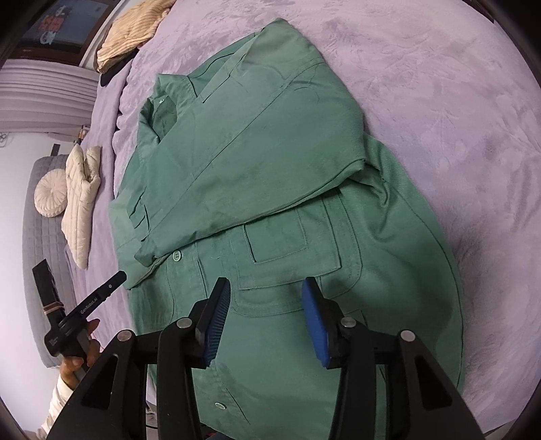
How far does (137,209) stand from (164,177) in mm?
109

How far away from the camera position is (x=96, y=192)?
45.6 centimetres

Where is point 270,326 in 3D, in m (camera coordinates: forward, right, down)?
(0.174, 0.004, 0.084)

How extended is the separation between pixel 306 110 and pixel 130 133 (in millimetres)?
455

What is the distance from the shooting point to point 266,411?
6.41 inches

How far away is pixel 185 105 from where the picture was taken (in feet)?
0.864

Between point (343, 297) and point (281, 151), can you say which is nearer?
point (343, 297)

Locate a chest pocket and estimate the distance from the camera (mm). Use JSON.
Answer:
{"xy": [280, 244], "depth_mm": 180}

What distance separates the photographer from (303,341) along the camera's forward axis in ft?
0.517

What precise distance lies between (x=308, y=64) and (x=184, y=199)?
0.208 meters

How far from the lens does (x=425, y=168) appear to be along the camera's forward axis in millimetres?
108

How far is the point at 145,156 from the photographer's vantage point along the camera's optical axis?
1.032 ft

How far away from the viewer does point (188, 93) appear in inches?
9.89

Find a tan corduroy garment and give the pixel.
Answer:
(135, 30)

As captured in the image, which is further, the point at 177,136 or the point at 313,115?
the point at 177,136

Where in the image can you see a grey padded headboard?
[40,254]

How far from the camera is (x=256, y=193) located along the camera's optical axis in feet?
0.618

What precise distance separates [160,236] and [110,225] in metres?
0.282

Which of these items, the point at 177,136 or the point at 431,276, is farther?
the point at 177,136

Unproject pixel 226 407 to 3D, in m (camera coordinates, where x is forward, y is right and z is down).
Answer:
(0.193, -0.050, 0.222)
